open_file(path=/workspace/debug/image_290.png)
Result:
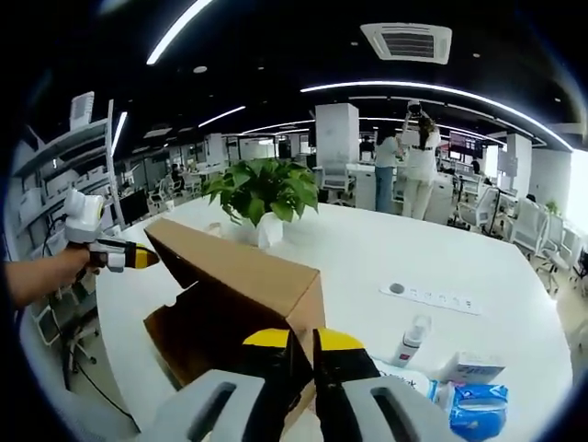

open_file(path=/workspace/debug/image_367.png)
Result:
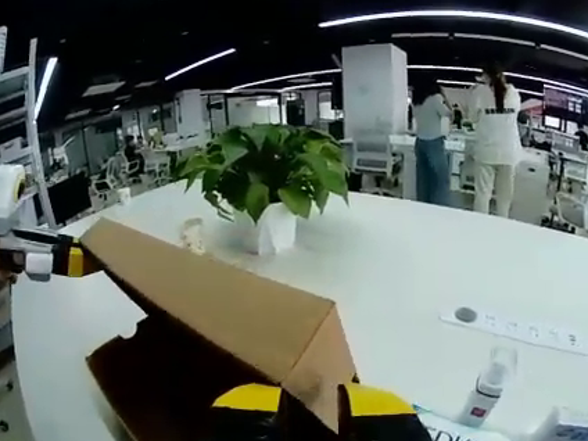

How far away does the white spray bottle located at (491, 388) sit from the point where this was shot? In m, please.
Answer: 0.187 metres
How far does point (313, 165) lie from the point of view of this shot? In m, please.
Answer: 0.589 metres
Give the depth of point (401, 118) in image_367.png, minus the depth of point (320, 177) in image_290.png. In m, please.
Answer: 1.860 metres
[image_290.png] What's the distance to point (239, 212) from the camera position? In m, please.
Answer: 0.599 metres
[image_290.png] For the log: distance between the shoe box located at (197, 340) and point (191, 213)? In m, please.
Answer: 1.116 metres
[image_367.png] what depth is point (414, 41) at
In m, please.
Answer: 4.502 metres
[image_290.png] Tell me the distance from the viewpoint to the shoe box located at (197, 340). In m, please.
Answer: 0.250 metres
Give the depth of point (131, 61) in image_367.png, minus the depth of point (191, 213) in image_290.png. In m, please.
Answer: 3.119 metres
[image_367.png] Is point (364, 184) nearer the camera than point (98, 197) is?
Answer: yes
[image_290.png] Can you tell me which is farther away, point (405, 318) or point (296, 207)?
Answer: point (296, 207)
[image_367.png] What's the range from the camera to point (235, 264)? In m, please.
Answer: 0.655 metres
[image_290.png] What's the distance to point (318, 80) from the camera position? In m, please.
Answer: 3.154 metres
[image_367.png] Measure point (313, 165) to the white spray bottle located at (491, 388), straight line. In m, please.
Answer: 0.499 metres
